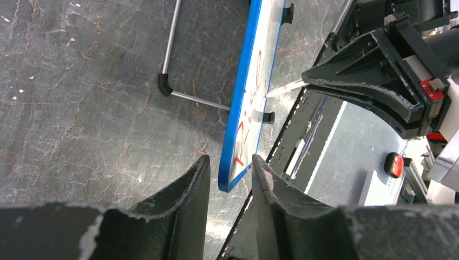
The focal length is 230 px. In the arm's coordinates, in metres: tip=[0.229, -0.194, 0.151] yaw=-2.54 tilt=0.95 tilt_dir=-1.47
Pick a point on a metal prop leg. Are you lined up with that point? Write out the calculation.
Metal prop leg: at (166, 89)
Spot straight below the gripper: (230, 159)
Offset right in the image ≈ 0.006 m (measured parallel to the ground, though from here the point appears left of the landing spot)
Offset up in the image ≈ 0.055 m
Image right, in the arm's axes = (cos(yaw), sin(yaw)) = (cos(-2.54), sin(-2.54)) = (-0.824, -0.566)
Image up, in the arm's axes = (-sin(yaw), cos(yaw)) = (0.566, -0.824)
Move = offset right * image right + offset up * image up = 0.006 * (-0.824, -0.566) + 0.055 * (0.566, -0.824) = (0.026, -0.049) m
Goal = tip + move = (0.229, -0.194) + (0.026, -0.049) = (0.255, -0.243) m
Length of the move = sqrt(0.026^2 + (-0.049)^2) = 0.055 m
Lined up (within 0.02 m)? 0.055 >= 0.02, so no
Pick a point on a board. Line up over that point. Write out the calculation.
Board: at (244, 96)
Spot straight below the gripper: (230, 159)
Offset right in the image ≈ -0.002 m
Offset up in the image ≈ 0.039 m
Image right, in the arm's axes = (cos(yaw), sin(yaw)) = (cos(-2.54), sin(-2.54)) = (-0.824, -0.566)
Image up, in the arm's axes = (-sin(yaw), cos(yaw)) = (0.566, -0.824)
Move = offset right * image right + offset up * image up = -0.002 * (-0.824, -0.566) + 0.039 * (0.566, -0.824) = (0.024, -0.031) m
Goal = tip + move = (0.229, -0.194) + (0.024, -0.031) = (0.253, -0.225) m
Length of the move = sqrt(0.024^2 + (-0.031)^2) = 0.039 m
Lined up already (within 0.02 m)? 0.039 >= 0.02, so no
